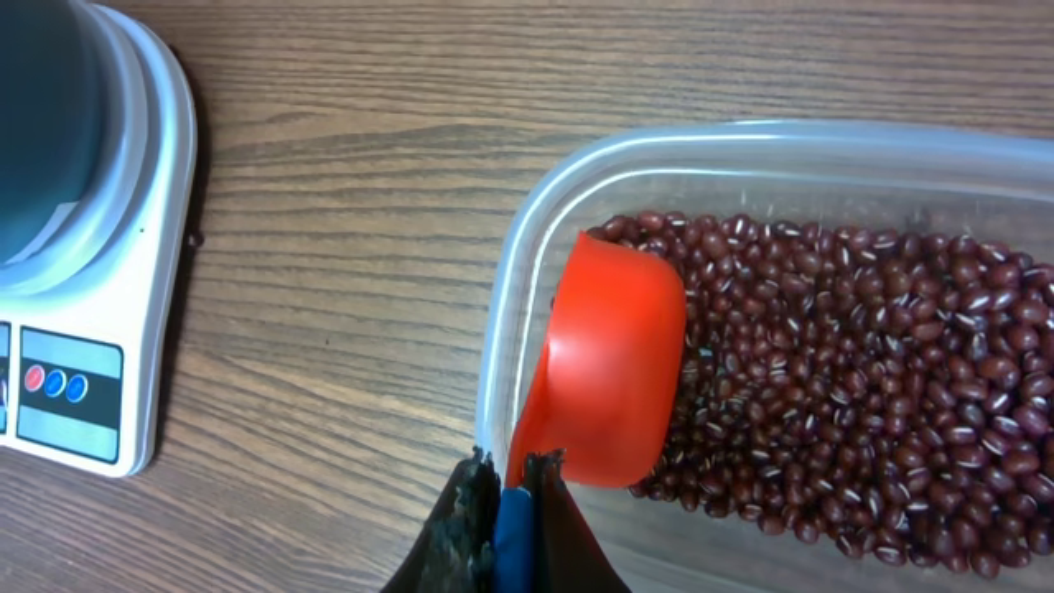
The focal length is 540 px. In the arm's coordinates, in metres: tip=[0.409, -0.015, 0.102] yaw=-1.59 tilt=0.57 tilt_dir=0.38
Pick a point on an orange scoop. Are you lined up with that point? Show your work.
Orange scoop: at (598, 406)
Going straight down, the gripper lands at: (595, 413)
Offset right in the image ≈ 0.012 m
Offset up in the image ≈ 0.013 m
Image right, in the arm's axes = (cos(yaw), sin(yaw)) = (cos(-1.59), sin(-1.59)) = (-0.019, -1.000)
Image up, in the arm's axes = (-sin(yaw), cos(yaw)) = (1.000, -0.019)
Move = offset right × image right + offset up × image up = 0.012 × (-0.019, -1.000) + 0.013 × (1.000, -0.019) = (0.013, -0.012) m
Target = tip + move = (0.409, -0.015) + (0.013, -0.012) = (0.422, -0.027) m
Length of the move = √(0.013² + (-0.012)²) = 0.018 m
Lined up (within 0.02 m)? 0.018 < 0.02, so yes
